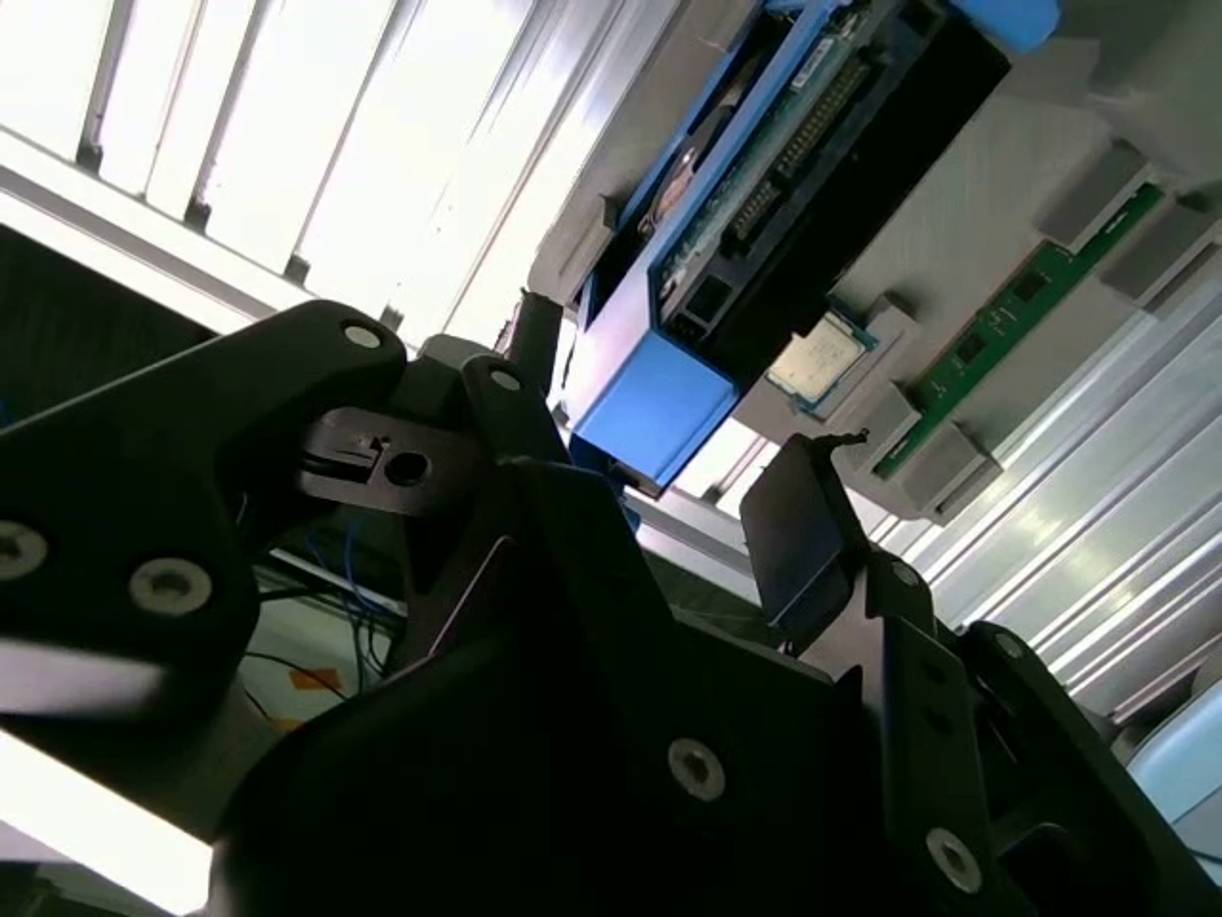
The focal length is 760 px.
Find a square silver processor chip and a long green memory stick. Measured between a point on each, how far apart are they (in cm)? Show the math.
Square silver processor chip: pixel (812, 363), depth ≈ 28.7 cm
Long green memory stick: pixel (1051, 276), depth ≈ 26.5 cm
Gap across the image ≈ 8.4 cm
Depth gap = 28.7 − 26.5 = 2.2 cm
Total distance = √(gap across the image² + depth gap²) = √(8.4² + 2.2²) = 8.7 cm
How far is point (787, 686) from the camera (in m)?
0.089
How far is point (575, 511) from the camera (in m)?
0.087
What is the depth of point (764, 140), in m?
0.136
